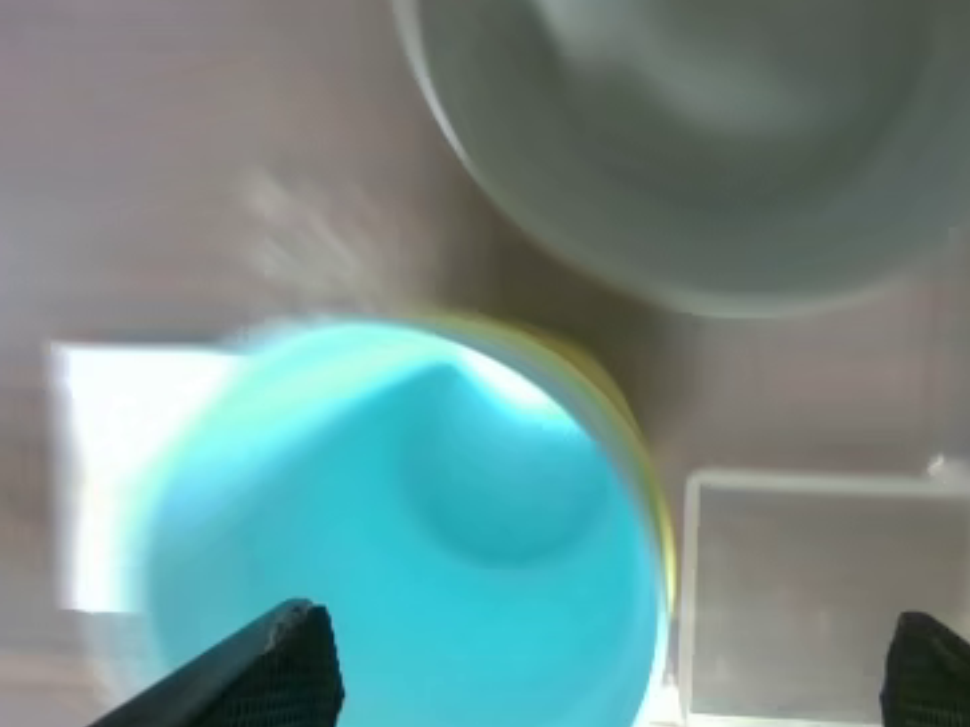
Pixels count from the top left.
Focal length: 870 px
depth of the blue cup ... 21.5 centimeters
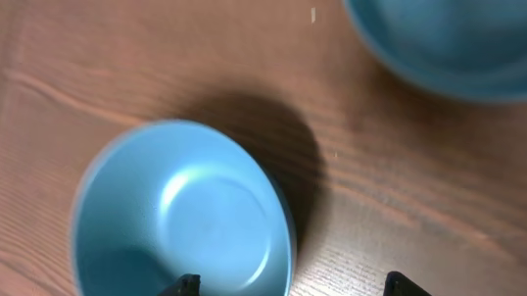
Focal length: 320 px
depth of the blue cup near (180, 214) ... 27.8 centimeters
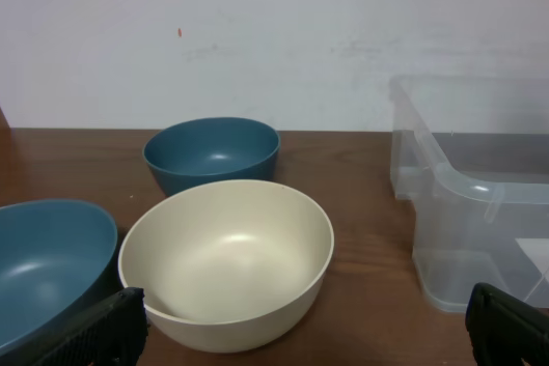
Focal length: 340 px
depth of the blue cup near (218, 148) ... 49.4 centimeters
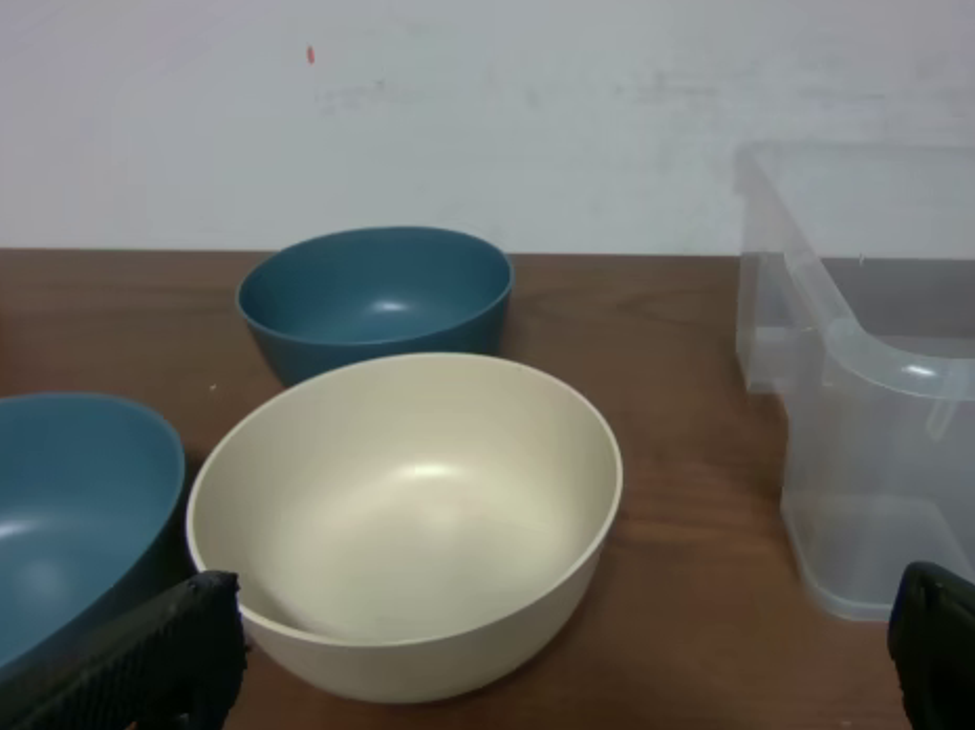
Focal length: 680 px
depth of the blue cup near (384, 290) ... 49.3 centimeters
